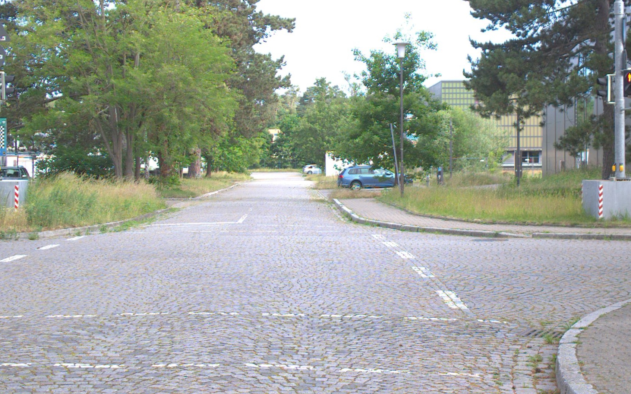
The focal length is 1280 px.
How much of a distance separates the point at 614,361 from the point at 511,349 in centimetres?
140

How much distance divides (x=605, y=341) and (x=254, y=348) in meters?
2.94

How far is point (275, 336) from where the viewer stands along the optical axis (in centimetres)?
1115

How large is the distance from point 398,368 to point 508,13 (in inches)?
1419

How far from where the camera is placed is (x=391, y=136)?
5252 cm

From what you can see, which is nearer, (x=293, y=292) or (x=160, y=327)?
(x=160, y=327)

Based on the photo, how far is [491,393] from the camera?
8893 millimetres

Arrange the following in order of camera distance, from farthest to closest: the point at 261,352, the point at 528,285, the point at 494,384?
the point at 528,285, the point at 261,352, the point at 494,384

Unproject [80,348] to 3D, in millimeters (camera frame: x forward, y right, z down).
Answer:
(10427, -1918, 1226)

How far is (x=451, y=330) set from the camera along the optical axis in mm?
11969

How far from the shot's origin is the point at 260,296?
554 inches

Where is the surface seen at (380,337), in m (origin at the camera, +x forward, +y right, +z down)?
(11.36, 0.58, 1.24)

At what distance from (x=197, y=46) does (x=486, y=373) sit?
47.9 m

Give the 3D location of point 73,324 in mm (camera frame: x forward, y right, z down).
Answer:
(11957, -2266, 1189)

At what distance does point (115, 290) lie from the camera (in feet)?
49.3

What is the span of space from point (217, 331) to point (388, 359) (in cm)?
198

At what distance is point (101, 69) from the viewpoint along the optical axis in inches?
2385

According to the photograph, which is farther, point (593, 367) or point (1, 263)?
point (1, 263)

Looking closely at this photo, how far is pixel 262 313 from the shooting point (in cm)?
1266

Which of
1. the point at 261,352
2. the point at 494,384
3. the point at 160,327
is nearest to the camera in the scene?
the point at 494,384

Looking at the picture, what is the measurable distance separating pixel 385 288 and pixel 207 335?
441 cm

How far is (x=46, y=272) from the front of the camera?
1764 cm
